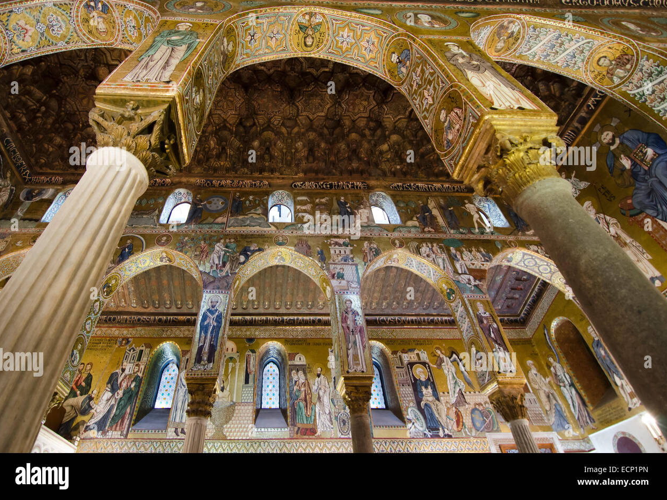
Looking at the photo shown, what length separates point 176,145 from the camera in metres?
4.19

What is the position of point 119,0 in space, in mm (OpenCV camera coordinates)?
(-3430, -3996, 5822)

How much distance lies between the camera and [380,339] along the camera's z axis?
10.9 meters

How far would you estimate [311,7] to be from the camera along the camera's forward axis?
20.2ft

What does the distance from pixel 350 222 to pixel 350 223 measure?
0.06 meters

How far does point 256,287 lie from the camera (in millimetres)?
10303

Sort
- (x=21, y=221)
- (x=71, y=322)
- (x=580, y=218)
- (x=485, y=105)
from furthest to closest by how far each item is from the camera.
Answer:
1. (x=21, y=221)
2. (x=485, y=105)
3. (x=580, y=218)
4. (x=71, y=322)

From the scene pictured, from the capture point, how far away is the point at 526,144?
395cm

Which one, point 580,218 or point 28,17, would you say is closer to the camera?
point 580,218

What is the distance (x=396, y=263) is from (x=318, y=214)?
7.31ft

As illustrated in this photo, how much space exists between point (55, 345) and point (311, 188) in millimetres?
7773

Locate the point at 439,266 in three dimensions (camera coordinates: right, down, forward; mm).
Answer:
(2376, 373, 8143)

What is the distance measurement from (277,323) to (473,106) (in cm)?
804

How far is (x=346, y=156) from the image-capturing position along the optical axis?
1006cm

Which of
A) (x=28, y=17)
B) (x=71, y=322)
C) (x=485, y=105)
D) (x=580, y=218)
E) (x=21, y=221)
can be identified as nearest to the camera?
(x=71, y=322)

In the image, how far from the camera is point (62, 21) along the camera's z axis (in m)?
5.86

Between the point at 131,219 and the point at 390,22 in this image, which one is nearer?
the point at 390,22

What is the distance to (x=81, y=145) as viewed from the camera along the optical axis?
9.29 metres

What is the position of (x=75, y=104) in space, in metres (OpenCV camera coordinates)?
(-6.21, -3.50, 8.74)

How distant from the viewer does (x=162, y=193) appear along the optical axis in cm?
915

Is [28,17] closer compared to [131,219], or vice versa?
[28,17]

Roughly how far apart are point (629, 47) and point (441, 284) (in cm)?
530

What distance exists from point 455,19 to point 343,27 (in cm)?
197
